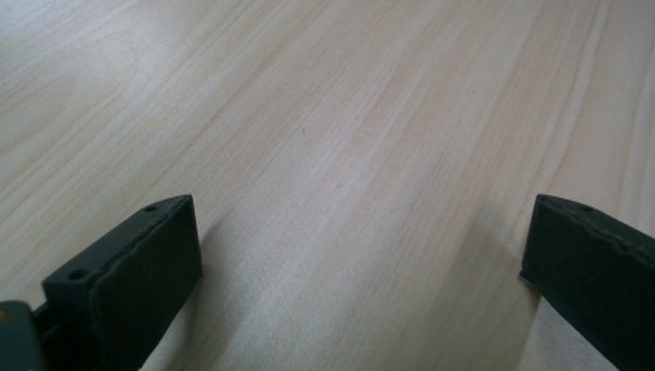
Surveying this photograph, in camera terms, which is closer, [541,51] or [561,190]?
[561,190]

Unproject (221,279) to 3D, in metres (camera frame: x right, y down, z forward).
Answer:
(-0.032, 0.028, 0.100)

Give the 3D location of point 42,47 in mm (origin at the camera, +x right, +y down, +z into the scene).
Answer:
(-120, -58, 140)

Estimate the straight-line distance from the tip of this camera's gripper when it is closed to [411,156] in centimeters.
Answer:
2.8

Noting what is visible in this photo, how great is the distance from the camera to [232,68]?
0.447ft

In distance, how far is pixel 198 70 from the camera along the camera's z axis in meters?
0.136

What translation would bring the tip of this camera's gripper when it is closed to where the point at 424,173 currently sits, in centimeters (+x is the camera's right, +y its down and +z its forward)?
(2.4, -1.2, 0.3)

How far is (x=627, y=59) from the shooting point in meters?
0.141

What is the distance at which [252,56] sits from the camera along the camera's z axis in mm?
139

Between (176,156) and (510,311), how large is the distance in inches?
4.66

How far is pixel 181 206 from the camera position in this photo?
3.06 inches

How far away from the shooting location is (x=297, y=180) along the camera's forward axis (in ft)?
0.377

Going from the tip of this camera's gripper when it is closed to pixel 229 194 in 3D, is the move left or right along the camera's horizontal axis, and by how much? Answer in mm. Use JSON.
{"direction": "left", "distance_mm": 43}

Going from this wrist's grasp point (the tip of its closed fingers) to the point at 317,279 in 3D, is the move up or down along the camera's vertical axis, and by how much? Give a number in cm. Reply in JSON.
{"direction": "down", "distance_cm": 2.0}

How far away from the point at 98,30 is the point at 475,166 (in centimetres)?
16.6

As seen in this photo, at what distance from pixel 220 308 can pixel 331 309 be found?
0.032 m

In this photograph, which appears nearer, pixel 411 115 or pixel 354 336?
pixel 354 336

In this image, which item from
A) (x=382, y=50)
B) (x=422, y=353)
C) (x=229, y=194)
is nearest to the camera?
(x=422, y=353)

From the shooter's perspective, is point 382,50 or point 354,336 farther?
point 382,50

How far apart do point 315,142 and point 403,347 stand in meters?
0.071

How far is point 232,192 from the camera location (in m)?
0.113

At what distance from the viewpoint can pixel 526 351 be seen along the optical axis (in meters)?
0.092

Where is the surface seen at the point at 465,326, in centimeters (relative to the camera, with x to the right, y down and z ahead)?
(3.9, 4.0, 9.5)

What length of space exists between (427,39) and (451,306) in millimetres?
110

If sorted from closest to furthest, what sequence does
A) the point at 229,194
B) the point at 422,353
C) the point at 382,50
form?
the point at 422,353 → the point at 229,194 → the point at 382,50

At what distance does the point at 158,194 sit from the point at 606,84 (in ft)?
0.581

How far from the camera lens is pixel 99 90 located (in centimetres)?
13.1
